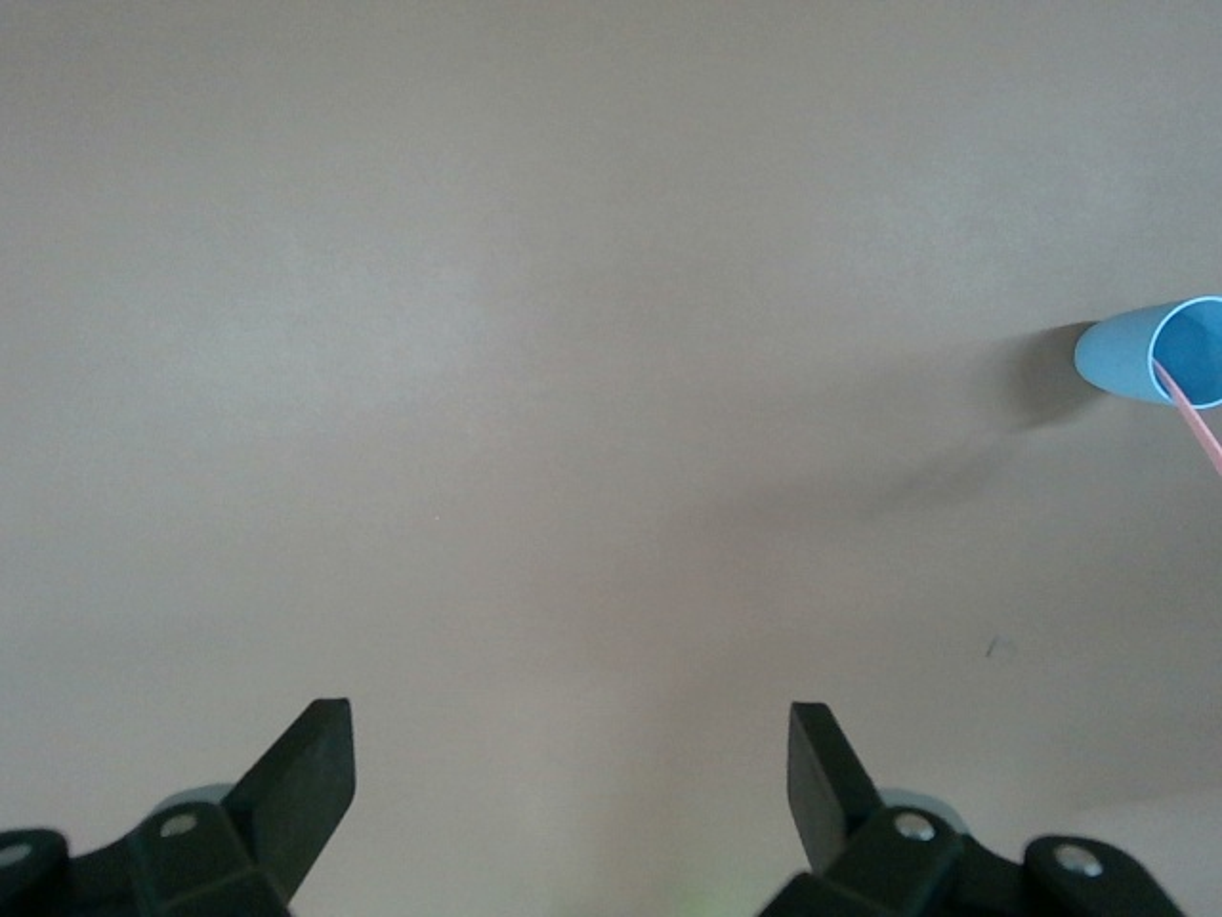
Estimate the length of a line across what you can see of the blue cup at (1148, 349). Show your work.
Real span ≈ 6.8 cm
Opposite edges: (1148, 308), (1148, 400)
Apparent span = 400 − 308 = 92 px
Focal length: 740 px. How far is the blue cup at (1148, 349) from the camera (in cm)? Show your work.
Depth = focal length × real span / apparent span = 740 × 6.8 / 92 = 54.7 cm
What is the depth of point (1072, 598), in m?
0.649
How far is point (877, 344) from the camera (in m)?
0.612
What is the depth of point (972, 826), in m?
0.679
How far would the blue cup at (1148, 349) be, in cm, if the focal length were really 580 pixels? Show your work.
Depth = focal length × real span / apparent span = 580 × 6.8 / 92 = 42.9 cm
